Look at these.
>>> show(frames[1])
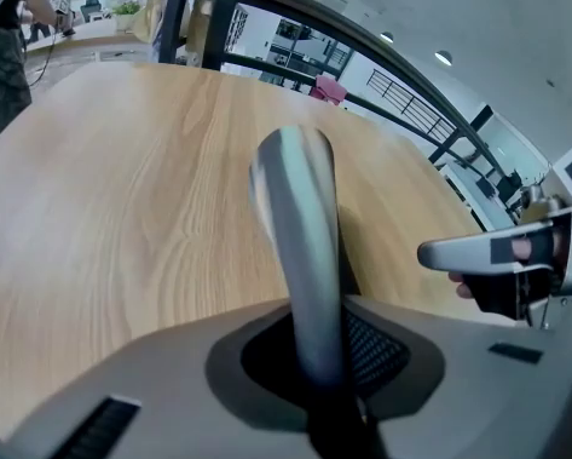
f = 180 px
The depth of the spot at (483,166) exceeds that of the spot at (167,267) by 2.73m.
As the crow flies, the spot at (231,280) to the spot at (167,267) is 0.05m.
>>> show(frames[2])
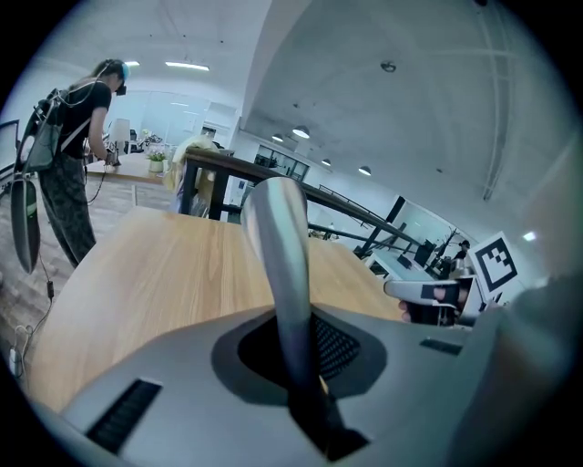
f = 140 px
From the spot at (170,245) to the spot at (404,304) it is 0.55m.
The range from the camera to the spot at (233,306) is 0.28m.
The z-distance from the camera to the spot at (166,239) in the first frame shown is 0.14m.
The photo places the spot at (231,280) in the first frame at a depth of 0.15m.
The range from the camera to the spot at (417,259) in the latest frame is 1.91m.
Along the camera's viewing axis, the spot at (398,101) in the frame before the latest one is 4.40m out.
